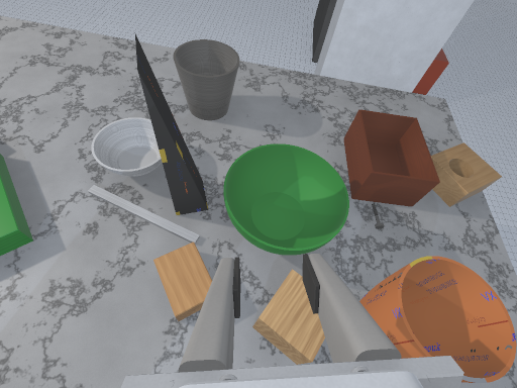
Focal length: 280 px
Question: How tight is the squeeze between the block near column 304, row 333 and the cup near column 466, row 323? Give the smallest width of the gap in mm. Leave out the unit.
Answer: 13

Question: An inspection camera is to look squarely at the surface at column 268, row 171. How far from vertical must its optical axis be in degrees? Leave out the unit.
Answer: 52

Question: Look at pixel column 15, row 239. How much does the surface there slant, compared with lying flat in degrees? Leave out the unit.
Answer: 90

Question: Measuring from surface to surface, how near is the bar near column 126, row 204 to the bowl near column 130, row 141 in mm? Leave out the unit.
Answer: 22

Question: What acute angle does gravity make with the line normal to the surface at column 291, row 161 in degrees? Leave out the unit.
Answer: 68

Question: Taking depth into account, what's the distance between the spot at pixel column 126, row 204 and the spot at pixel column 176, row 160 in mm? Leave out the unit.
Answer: 108

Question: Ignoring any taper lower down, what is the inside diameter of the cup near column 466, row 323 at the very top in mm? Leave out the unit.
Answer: 66

